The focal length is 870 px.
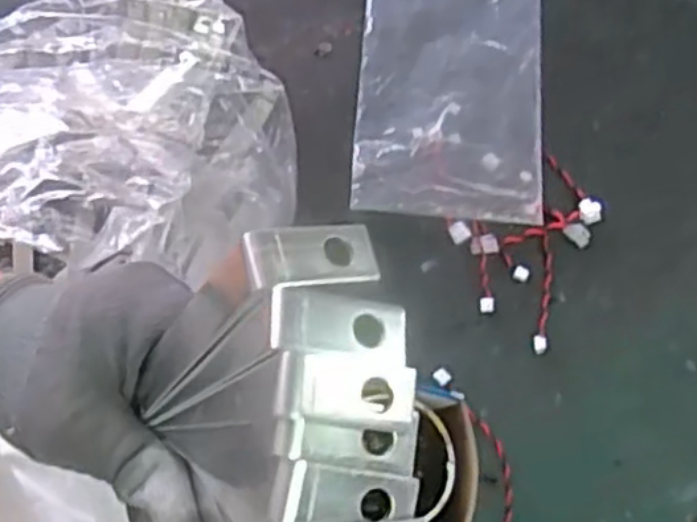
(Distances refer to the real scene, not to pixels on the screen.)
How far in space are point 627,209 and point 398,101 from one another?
205 mm

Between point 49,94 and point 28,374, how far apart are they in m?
0.314

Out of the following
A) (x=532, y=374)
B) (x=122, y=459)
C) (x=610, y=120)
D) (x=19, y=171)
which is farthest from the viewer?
(x=610, y=120)

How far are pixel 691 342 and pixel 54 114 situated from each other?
50.8 centimetres

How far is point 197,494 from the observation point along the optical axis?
0.275m

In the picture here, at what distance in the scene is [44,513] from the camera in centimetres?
41.8

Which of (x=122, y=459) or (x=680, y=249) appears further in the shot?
(x=680, y=249)

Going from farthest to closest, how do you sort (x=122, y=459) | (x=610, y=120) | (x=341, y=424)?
(x=610, y=120), (x=122, y=459), (x=341, y=424)

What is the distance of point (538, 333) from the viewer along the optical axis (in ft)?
2.251

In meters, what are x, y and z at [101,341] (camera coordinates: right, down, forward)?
(-0.082, 0.027, 0.279)

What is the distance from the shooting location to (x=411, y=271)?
2.275 ft

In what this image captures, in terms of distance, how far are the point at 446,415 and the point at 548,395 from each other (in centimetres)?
14.1

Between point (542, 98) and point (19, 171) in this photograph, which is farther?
point (542, 98)

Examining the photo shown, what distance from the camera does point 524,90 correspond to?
74.5cm

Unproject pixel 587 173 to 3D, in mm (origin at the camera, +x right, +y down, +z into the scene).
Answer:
(195, -72, 732)

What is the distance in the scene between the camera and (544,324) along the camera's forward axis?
0.692 meters

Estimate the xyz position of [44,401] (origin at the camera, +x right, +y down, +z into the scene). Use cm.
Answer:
(-10.1, 4.7, 28.1)

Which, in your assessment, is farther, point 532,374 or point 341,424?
point 532,374

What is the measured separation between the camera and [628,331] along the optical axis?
702 mm

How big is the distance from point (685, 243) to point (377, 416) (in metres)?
0.586

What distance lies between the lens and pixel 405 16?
755 millimetres

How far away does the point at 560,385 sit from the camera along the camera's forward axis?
0.687 meters

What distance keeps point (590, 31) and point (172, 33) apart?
0.363 meters
